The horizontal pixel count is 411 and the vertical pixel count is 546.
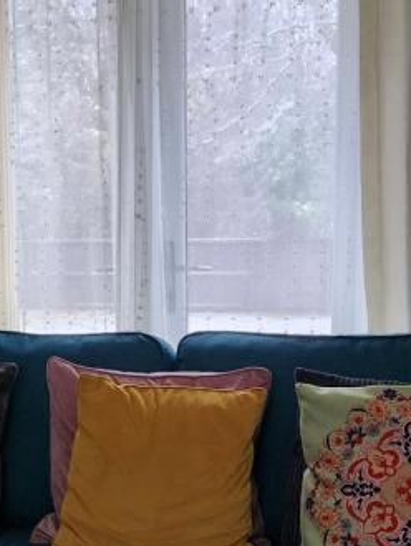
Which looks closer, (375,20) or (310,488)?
(310,488)

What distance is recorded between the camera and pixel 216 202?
2972 mm

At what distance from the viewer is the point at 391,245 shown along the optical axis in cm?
278

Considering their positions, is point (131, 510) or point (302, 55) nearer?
point (131, 510)

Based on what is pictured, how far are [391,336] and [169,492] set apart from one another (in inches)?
26.8

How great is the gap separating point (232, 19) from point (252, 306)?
0.87 meters

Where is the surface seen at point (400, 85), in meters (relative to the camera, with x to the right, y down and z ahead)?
(0.55, -0.53, 2.77)

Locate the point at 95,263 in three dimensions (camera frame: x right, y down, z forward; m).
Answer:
(-0.35, -0.03, 3.02)

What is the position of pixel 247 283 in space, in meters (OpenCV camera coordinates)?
(0.13, 0.04, 2.94)

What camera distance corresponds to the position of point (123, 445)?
2.05 metres

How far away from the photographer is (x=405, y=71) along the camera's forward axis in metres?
2.74

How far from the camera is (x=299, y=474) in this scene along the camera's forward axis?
2120 mm

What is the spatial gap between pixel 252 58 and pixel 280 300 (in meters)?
0.73

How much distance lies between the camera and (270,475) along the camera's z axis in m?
2.20

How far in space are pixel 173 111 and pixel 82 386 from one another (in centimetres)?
114

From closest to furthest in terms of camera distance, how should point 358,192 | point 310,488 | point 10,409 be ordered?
point 310,488 < point 10,409 < point 358,192

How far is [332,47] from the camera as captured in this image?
113 inches

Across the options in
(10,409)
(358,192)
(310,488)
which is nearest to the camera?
(310,488)

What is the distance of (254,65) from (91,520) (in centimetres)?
151

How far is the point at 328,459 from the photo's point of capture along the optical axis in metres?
1.96

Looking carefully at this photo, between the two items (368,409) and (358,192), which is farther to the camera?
(358,192)

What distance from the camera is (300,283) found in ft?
9.50

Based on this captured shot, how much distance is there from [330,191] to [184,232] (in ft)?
1.53
